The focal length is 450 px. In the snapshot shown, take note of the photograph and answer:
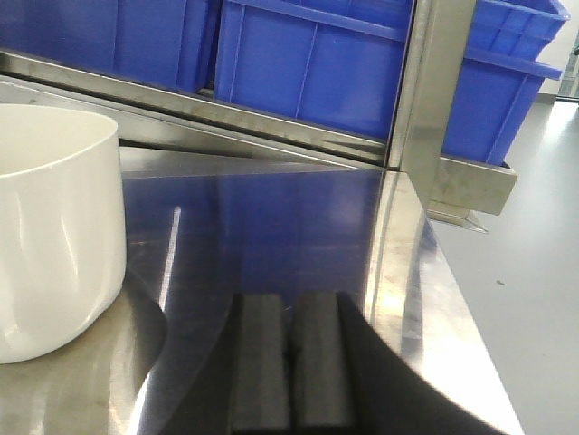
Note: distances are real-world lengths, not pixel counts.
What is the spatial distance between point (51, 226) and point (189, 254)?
0.155m

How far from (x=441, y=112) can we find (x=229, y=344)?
1.768 feet

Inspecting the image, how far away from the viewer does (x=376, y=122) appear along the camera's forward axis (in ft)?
1.961

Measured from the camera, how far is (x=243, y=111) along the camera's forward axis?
2.018 feet

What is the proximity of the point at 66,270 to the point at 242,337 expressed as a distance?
18.3 centimetres

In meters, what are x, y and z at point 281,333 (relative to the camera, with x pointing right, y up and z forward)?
(-0.001, -0.026, 0.090)

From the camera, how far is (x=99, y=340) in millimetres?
269

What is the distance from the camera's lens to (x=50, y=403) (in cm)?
22.8

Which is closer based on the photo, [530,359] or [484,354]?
[484,354]

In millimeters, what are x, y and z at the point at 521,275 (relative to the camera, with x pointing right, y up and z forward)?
(977, -308, 1895)

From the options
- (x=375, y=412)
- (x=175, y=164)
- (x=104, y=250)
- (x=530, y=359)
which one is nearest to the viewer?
(x=375, y=412)

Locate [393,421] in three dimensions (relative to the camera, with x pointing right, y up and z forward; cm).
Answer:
(1.5, -3.1, 6.3)

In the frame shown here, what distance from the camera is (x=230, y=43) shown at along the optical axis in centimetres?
60.9

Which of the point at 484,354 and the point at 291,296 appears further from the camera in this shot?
the point at 291,296

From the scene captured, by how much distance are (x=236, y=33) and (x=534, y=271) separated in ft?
6.045

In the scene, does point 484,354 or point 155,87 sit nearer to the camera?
point 484,354

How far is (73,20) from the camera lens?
2.132 feet

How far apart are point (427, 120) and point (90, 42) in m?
0.497

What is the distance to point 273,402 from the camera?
0.238 feet

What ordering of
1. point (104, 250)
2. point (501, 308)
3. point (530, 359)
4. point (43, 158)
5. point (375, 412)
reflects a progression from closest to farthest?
point (375, 412) → point (104, 250) → point (43, 158) → point (530, 359) → point (501, 308)

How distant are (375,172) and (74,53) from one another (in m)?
0.479

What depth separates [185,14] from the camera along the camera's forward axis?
24.68 inches

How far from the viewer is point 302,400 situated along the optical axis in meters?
0.076
